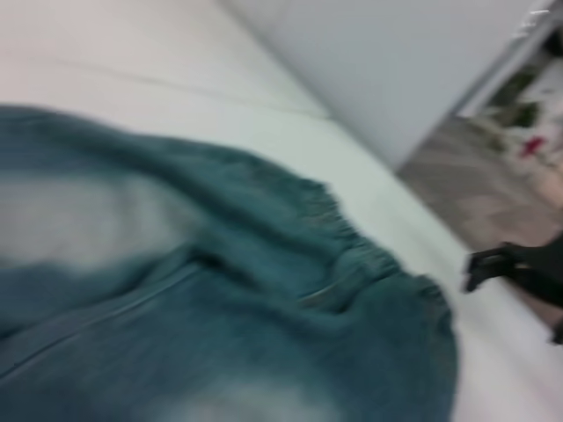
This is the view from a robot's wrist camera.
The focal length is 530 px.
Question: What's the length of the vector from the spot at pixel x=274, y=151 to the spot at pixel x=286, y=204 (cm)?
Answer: 14.7 cm

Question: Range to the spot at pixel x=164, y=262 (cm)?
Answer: 34.6 cm

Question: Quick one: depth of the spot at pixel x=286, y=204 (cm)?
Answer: 56.1 cm

